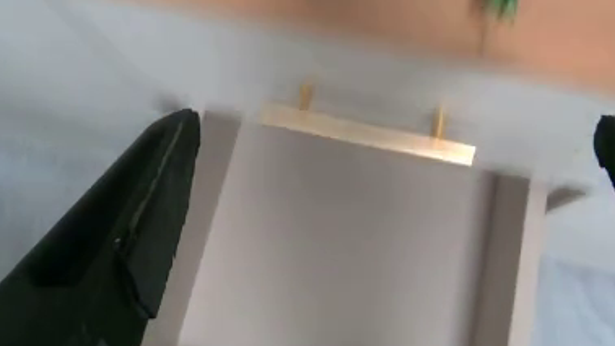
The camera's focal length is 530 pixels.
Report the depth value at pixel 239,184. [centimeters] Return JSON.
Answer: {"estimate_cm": 59.9}
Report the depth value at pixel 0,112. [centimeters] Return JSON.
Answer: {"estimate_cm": 60.6}
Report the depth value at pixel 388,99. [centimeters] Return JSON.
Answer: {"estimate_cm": 29.6}
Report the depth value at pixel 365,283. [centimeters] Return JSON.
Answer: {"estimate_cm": 58.1}
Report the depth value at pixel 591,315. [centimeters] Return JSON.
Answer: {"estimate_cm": 88.1}
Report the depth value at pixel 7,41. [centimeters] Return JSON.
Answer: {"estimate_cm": 35.2}
